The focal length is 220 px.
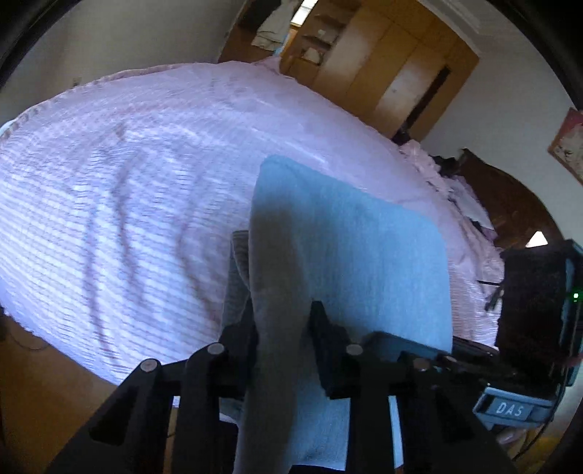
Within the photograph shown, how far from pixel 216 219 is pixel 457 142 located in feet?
8.821

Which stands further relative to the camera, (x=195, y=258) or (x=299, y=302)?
(x=195, y=258)

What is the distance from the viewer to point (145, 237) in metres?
0.173

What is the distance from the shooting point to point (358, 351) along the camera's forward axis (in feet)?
0.254

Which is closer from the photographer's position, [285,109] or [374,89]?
[285,109]

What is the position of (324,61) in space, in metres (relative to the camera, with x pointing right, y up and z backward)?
(0.475, 2.133, -1.840)

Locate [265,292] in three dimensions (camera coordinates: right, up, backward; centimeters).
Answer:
(-0.9, -2.3, -11.9)

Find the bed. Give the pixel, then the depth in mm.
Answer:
(128, 190), 181 mm

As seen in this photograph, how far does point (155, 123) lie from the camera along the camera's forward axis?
255mm

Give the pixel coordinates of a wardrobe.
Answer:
[394,69]

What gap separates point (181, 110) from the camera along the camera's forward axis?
301 mm

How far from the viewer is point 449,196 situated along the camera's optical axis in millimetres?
1074

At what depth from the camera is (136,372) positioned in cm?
6.2

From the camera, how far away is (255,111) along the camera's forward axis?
1.374ft

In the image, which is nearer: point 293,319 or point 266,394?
point 266,394

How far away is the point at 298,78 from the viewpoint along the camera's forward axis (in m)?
2.080

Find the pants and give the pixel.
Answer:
(350, 263)

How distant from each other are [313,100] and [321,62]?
5.833 ft

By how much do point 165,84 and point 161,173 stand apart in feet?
1.102

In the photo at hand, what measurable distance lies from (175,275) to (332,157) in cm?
40.8
